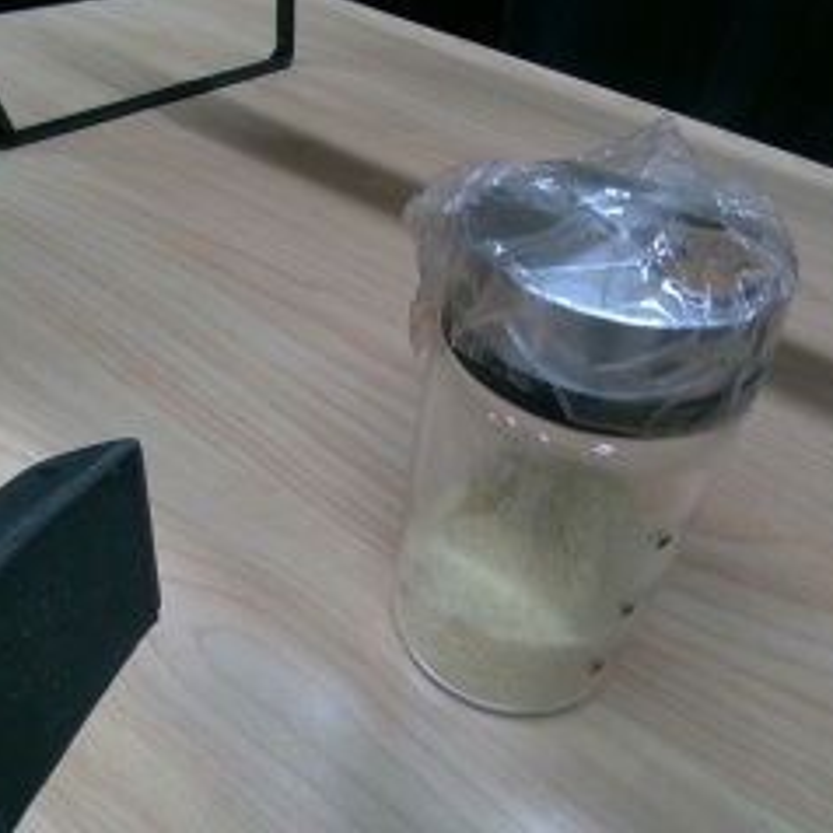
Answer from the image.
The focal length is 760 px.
Q1. For the shaker jar at (607, 271), is its width over 10 centimetres?
A1. No

Q2. Along whichever side is longest, how long is the shaker jar at (607, 271)? Give it in centimeters.
A2. 11.5

Q3. What distance is the shaker jar at (607, 271) from the camera at? Give it in centimeters.
A3. 11.1

